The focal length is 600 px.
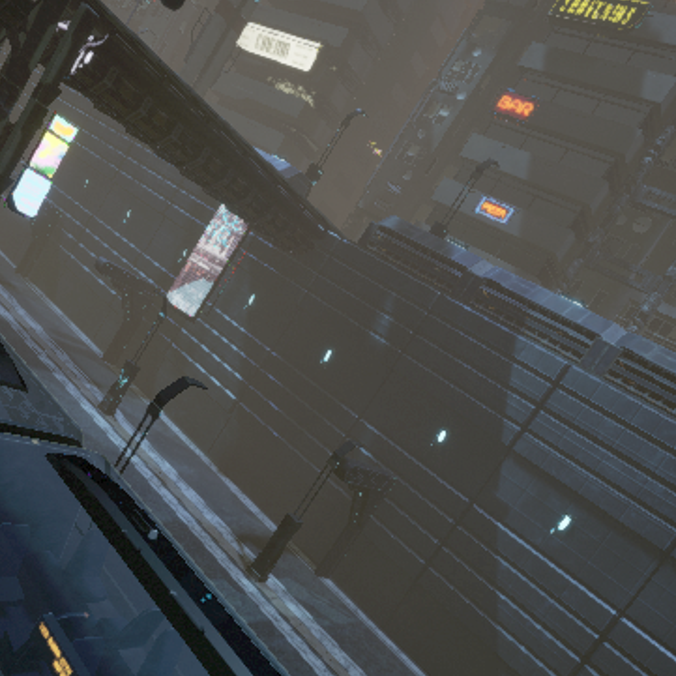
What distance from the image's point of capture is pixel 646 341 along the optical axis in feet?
68.2

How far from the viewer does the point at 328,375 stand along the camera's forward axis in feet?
86.2

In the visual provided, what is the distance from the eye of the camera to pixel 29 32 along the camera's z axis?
1837 cm

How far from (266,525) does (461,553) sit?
27.5 ft

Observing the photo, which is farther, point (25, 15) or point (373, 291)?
point (373, 291)

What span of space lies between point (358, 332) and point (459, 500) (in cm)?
854

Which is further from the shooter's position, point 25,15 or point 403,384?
point 403,384

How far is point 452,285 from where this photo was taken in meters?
25.2

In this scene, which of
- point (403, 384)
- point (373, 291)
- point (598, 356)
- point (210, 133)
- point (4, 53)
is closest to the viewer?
point (598, 356)

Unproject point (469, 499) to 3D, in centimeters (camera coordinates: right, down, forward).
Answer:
(488, 603, 2140)

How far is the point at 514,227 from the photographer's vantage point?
3472cm

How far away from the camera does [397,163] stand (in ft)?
140

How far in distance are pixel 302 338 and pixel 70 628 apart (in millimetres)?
21780

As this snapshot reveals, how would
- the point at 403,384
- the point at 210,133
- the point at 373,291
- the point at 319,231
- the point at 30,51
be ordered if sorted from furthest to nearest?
1. the point at 319,231
2. the point at 373,291
3. the point at 403,384
4. the point at 210,133
5. the point at 30,51

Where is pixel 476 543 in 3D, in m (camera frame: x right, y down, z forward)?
(4.95, 7.37, 20.28)

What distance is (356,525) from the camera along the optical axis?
2256 centimetres

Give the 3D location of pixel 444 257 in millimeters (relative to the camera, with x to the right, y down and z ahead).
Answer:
(4464, -3128, 25637)

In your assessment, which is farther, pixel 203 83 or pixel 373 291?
pixel 203 83

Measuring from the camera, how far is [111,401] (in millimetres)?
25343

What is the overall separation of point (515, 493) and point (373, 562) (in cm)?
615

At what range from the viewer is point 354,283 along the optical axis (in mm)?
26910

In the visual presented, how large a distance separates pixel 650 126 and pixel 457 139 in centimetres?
1214

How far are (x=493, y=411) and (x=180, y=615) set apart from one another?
57.8 ft
